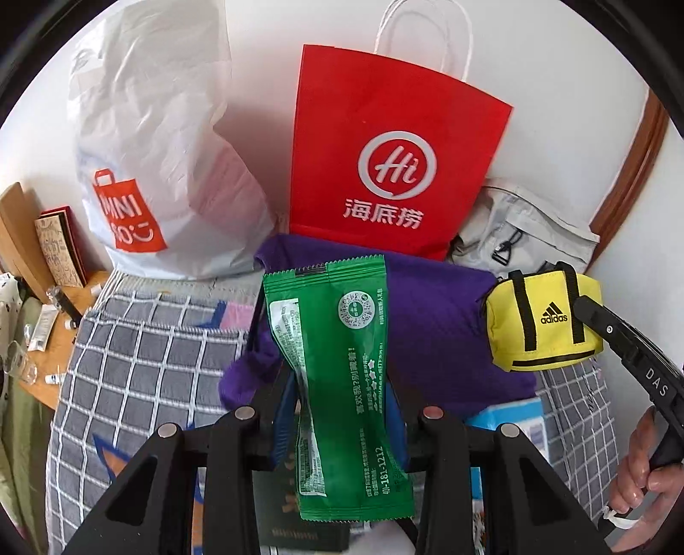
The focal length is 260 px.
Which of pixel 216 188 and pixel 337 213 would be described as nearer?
pixel 216 188

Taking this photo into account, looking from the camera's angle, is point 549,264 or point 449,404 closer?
point 449,404

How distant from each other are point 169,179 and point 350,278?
0.18 metres

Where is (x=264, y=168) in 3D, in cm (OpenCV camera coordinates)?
(-10.7, -18.8, 34.2)

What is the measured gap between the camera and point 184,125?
146mm

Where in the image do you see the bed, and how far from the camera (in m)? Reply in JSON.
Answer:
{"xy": [141, 363], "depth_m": 0.226}

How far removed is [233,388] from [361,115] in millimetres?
278

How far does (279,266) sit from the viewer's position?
305 mm

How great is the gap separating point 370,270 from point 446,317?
0.873 ft

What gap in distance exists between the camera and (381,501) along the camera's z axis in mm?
89

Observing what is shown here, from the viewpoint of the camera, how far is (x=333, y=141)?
0.24 meters

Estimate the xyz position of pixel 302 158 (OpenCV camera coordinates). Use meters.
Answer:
(-0.037, -0.148, 0.252)

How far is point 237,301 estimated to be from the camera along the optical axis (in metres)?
0.30

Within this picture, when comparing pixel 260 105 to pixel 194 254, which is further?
pixel 260 105

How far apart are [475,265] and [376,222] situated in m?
0.18

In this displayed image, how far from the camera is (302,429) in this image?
102 millimetres

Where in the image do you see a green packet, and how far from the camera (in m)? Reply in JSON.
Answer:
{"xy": [338, 384], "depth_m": 0.101}

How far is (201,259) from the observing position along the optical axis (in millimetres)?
267

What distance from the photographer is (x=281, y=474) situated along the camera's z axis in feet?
0.49
